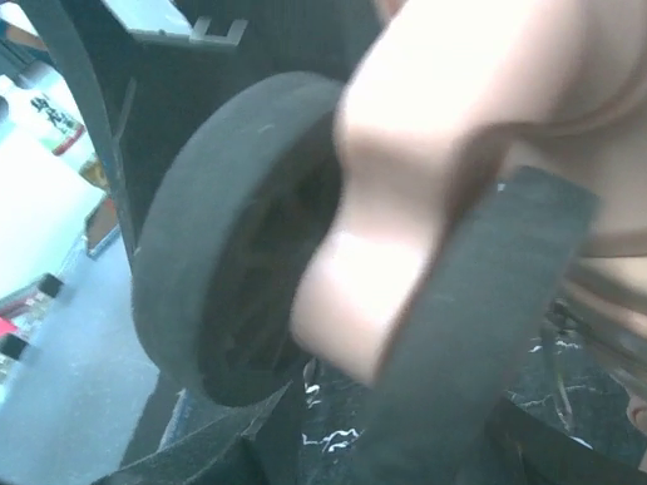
1. How far do the arm's fingertips sit from the black wheel at [240, 197]? Give it in centimetres.
Approx. 8.6 centimeters
